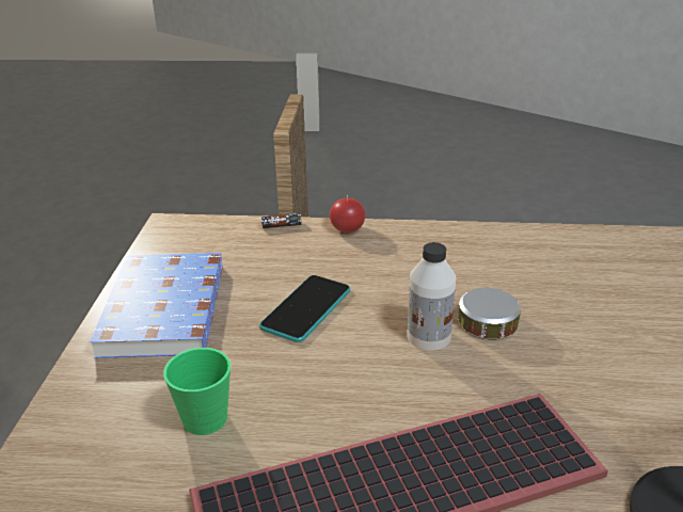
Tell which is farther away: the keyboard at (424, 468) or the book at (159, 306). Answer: The book.
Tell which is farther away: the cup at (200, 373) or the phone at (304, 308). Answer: The phone.
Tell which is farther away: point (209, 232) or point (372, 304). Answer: Point (209, 232).
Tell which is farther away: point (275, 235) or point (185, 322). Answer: Point (275, 235).
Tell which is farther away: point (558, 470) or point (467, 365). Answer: Point (467, 365).
